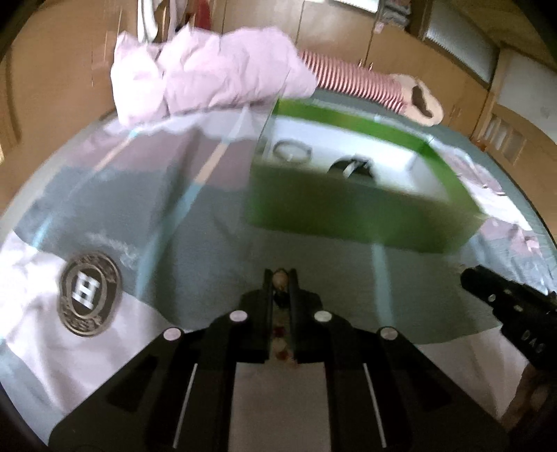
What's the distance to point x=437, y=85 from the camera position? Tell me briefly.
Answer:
Somewhere near 84.4 cm.
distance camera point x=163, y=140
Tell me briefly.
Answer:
Estimated at 28.9 cm.
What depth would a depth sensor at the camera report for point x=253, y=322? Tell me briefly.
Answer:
It's 7.8 cm away.
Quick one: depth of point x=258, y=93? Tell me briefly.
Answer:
Around 43.0 cm.
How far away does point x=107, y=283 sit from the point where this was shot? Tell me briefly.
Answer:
13.0 cm or so.
